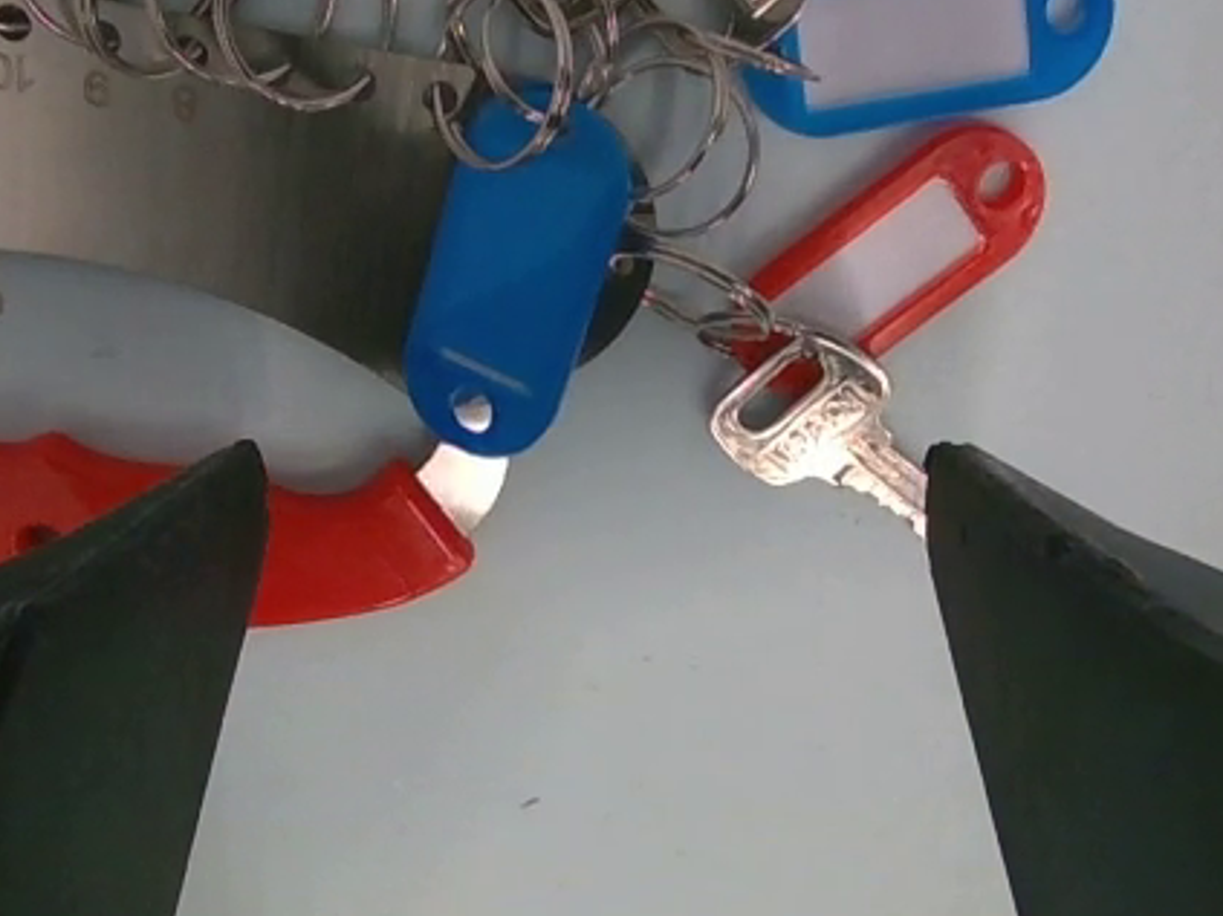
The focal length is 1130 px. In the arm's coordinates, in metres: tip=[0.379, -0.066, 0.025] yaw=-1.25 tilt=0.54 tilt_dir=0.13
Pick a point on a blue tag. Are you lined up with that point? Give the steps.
Blue tag: at (524, 247)
Going straight down, the gripper lands at: (578, 431)
Gap right in the picture: about -0.007 m
Gap up in the picture: about 0.032 m
Picture right, in the arm's axes = (cos(yaw), sin(yaw)) = (cos(-1.25), sin(-1.25)) = (0.315, -0.949)
Picture up, in the arm's axes = (-sin(yaw), cos(yaw)) = (0.949, 0.315)
Move = gap right * picture right + gap up * picture up = -0.007 * (0.315, -0.949) + 0.032 * (0.949, 0.315) = (0.028, 0.017) m
Goal = tip + move = (0.379, -0.066) + (0.028, 0.017) = (0.407, -0.049) m
Distance to move = sqrt(0.028^2 + 0.017^2) = 0.033 m
Lined up (within 0.02 m)? 0.033 >= 0.02, so no
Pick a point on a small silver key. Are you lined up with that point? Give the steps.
Small silver key: at (834, 437)
Going straight down, the gripper lands at: (578, 431)
Gap right in the picture: about 0.038 m
Gap up in the picture: about -0.003 m
Picture right, in the arm's axes = (cos(yaw), sin(yaw)) = (cos(-1.25), sin(-1.25)) = (0.315, -0.949)
Picture up, in the arm's axes = (-sin(yaw), cos(yaw)) = (0.949, 0.315)
Move = gap right * picture right + gap up * picture up = 0.038 * (0.315, -0.949) + (-0.003) * (0.949, 0.315) = (0.009, -0.037) m
Goal = tip + move = (0.379, -0.066) + (0.009, -0.037) = (0.388, -0.103) m
Distance to move = sqrt(0.009^2 + (-0.037)^2) = 0.038 m
Lined up (within 0.02 m)? 0.038 >= 0.02, so no
